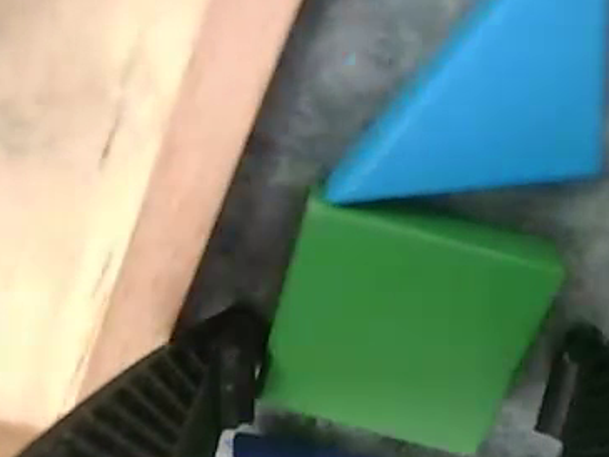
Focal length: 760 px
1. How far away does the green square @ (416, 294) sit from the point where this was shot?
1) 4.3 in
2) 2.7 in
1
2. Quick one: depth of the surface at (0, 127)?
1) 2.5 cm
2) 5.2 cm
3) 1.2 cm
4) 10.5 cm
4
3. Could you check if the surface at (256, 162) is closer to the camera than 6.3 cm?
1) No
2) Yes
1
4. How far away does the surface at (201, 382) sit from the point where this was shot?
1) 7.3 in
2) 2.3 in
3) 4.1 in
3
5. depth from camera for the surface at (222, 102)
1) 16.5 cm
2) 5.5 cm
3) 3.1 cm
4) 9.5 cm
4
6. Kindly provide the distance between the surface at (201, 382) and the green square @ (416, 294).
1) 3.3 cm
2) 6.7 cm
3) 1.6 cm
1
